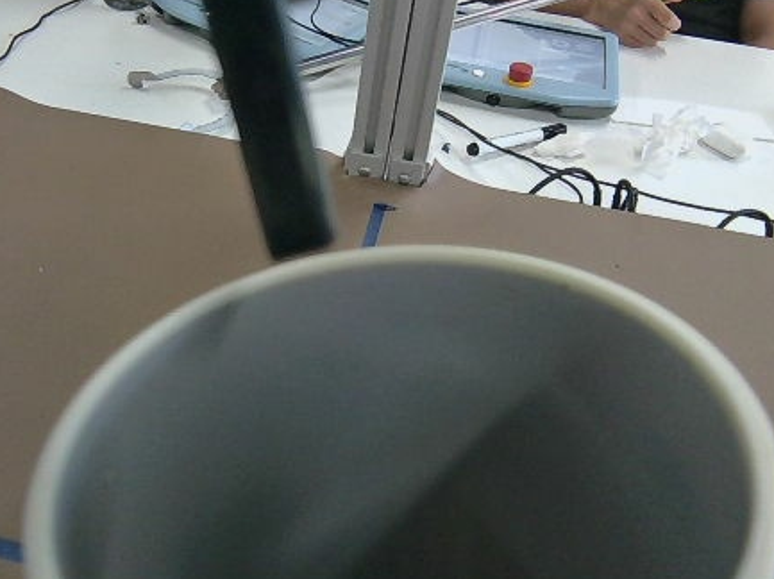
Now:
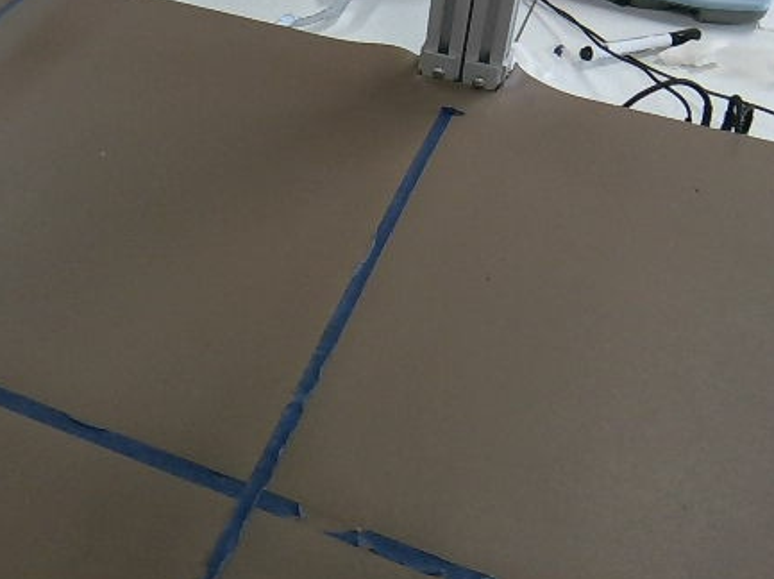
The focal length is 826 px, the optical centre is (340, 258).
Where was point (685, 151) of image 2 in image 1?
[598, 230]
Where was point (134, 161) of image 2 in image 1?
[77, 275]
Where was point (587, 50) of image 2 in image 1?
[473, 146]
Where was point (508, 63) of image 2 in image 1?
[429, 160]
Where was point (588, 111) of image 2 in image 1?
[507, 200]
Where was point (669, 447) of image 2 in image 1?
hidden
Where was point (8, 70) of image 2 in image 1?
out of view
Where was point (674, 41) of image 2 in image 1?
[546, 136]
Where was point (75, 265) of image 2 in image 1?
[34, 389]
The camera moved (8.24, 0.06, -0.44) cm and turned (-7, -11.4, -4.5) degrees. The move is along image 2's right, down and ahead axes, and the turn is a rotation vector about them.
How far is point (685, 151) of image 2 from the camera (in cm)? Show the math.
Same point in image 1: (598, 230)
Lens distortion: small
With the camera's turn undone = (598, 230) rotated by (7, 11.4, 4.5) degrees = (803, 150)
Parallax in x = 803 - 685 = 118 px
Pixels from centre = 803 - 340 = 463 px
Depth = (focal length × move right - pixels from centre × move ahead) / parallax = (826 × 8.24 - 463 × (-0.44)) / 118 = (6806.24 - (-203.72)) / 118 = 7009.96 / 118 = 59.4 cm
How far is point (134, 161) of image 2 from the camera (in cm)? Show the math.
Same point in image 1: (77, 275)
Lens distortion: small
With the camera's turn undone = (77, 275) rotated by (7, 11.4, 4.5) degrees = (252, 161)
Parallax in x = 252 - 134 = 118 px
Pixels from centre = 252 - 340 = -88 px
Depth = (focal length × move right - pixels from centre × move ahead) / parallax = (826 × 8.24 - (-88) × (-0.44)) / 118 = (6806.24 - 38.72) / 118 = 6767.52 / 118 = 57.4 cm
